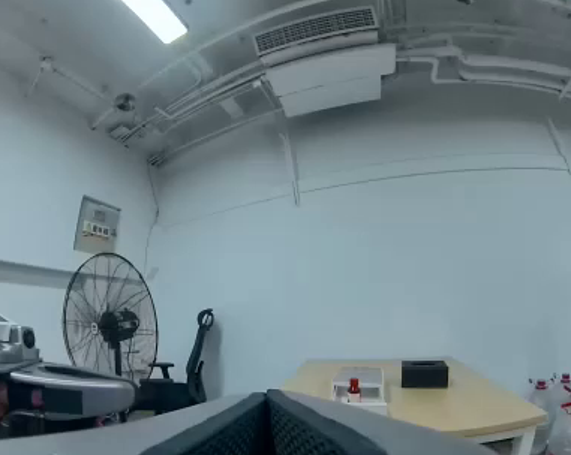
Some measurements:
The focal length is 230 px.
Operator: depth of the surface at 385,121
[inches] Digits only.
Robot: 77.2
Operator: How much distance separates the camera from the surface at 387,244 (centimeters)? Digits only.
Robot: 161.1
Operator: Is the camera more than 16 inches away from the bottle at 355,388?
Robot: yes
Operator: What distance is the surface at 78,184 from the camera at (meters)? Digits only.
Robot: 1.712
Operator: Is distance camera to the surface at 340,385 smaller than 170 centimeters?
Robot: yes
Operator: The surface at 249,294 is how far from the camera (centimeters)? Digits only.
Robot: 183.2
